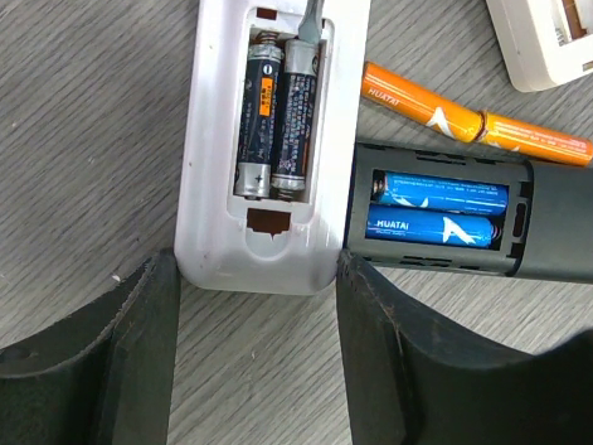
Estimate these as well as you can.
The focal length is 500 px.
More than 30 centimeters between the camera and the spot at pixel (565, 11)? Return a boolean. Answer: False
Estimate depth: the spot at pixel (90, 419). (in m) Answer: About 0.067 meters from the camera.
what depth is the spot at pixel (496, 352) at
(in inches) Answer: 3.0 inches from the camera.
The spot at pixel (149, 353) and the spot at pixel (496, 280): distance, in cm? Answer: My estimate is 12.8 centimeters.
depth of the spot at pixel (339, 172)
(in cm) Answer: Maybe 14.1 centimeters.
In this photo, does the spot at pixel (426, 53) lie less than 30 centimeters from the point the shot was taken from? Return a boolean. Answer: True
